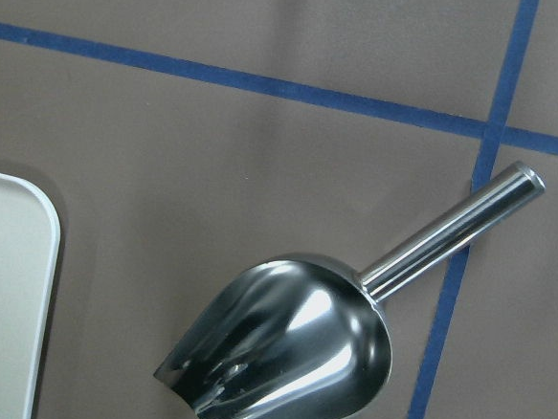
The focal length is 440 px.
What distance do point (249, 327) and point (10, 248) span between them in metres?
0.167

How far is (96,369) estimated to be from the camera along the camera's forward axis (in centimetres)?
29.2

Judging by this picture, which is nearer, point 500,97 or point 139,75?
point 500,97

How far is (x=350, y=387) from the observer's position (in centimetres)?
23.8

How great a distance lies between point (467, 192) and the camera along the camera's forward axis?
252 mm

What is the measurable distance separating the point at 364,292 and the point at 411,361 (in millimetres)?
78

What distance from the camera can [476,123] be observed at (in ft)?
0.813

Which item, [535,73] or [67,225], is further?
[67,225]

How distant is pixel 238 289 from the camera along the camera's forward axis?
0.774 feet

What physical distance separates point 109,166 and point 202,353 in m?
0.127

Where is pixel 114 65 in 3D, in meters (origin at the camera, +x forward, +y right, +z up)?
(0.270, -0.100, 0.088)

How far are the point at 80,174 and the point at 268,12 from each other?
152 millimetres

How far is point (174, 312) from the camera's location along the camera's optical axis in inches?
11.10

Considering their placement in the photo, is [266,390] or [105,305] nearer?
[266,390]

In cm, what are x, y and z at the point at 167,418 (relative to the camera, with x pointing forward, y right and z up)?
(29.0, -7.2, -13.6)

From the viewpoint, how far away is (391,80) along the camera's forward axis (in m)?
0.251

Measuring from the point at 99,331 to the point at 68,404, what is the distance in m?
0.057

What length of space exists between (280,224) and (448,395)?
0.145 m

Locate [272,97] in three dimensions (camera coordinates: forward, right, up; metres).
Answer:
(0.261, -0.004, 0.066)

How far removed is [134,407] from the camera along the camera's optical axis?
0.958ft

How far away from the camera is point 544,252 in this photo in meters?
0.250
